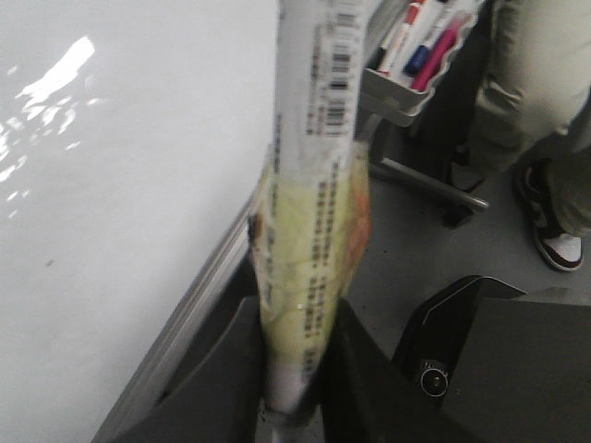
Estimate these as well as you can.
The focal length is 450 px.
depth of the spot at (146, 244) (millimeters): 231
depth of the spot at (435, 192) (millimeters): 1089
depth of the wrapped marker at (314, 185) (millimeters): 79
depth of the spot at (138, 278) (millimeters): 231
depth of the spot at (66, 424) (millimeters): 217
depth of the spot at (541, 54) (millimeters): 675
